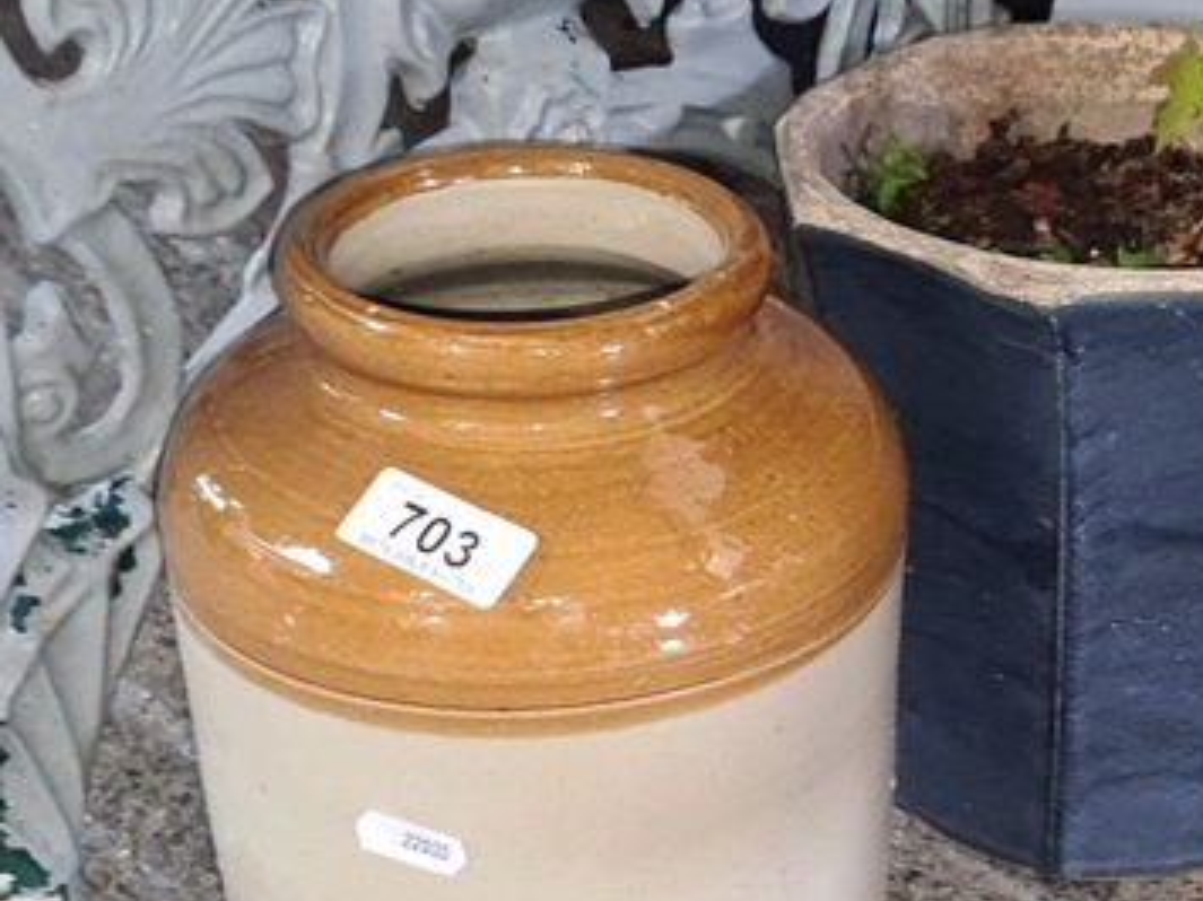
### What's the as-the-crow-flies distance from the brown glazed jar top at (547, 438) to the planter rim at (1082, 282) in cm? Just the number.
21.2

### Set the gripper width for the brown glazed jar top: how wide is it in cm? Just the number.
20.0

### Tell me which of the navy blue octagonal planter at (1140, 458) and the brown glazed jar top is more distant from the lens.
navy blue octagonal planter

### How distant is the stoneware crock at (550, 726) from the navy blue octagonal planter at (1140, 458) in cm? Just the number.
26.3

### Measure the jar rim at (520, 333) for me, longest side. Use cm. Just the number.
13.2

